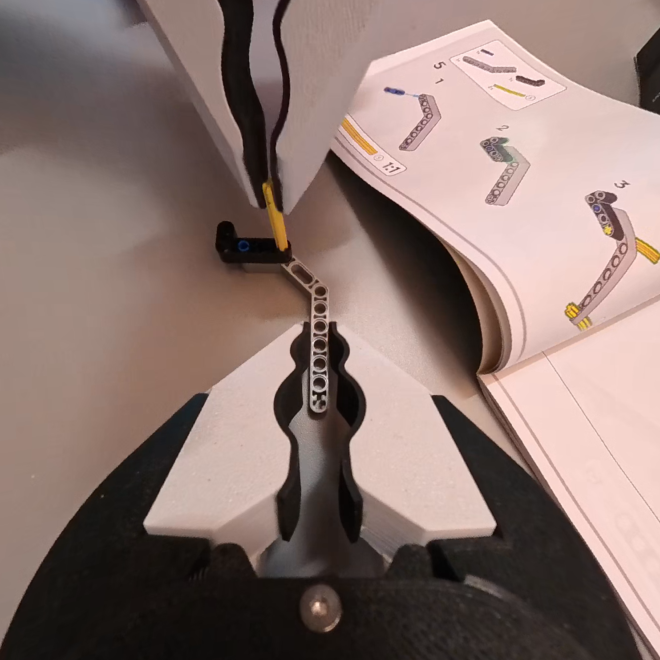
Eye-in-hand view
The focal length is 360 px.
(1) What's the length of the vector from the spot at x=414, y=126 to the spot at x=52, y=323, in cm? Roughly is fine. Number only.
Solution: 19
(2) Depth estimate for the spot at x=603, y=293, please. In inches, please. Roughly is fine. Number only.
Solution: 5
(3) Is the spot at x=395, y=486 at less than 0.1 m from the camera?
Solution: yes
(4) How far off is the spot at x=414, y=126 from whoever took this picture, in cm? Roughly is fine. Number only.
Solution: 19
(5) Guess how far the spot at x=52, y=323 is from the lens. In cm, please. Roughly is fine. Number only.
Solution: 15
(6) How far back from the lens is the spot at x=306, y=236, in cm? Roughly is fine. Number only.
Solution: 17
